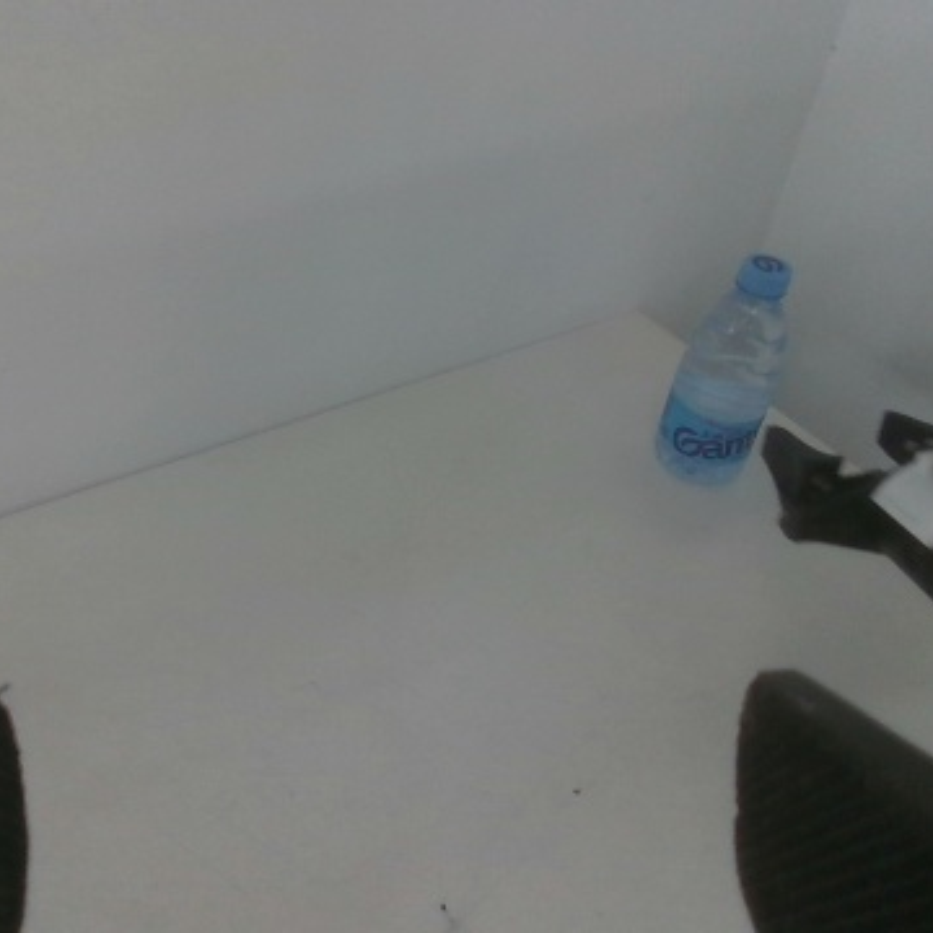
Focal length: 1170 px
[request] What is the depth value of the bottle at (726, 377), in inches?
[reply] It's 29.9in away.
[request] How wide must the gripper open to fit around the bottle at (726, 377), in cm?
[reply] Just about 6.3cm.
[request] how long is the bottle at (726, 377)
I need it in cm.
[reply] About 16.5cm, I think.
